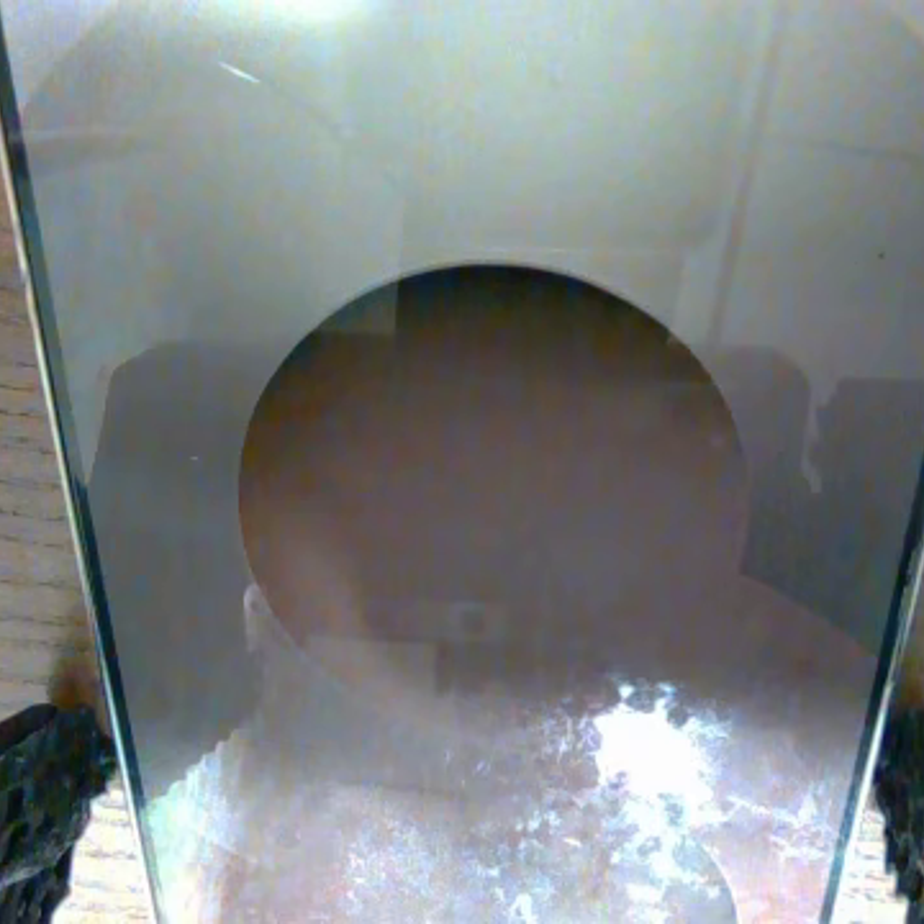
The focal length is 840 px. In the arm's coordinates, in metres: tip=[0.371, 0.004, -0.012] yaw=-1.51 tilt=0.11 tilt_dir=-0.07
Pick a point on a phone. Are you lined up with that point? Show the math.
Phone: pixel (486, 386)
Spot straight below the gripper: (484, 758)
Gap right in the picture ≈ 0.000 m
Gap up in the picture ≈ 0.046 m
Picture right, in the arm's axes = (cos(yaw), sin(yaw)) = (cos(-1.51), sin(-1.51)) = (0.061, -0.998)
Picture up, in the arm's axes = (-sin(yaw), cos(yaw)) = (0.998, 0.061)
Move = gap right × picture right + gap up × picture up = 0.000 × (0.061, -0.998) + 0.046 × (0.998, 0.061) = (0.046, 0.003) m
New position = tip + move = (0.371, 0.004) + (0.046, 0.003) = (0.417, 0.007) m
Distance to move = √(0.046² + 0.003²) = 0.046 m
Lined up (within 0.02 m)? 0.046 ≥ 0.02, so no
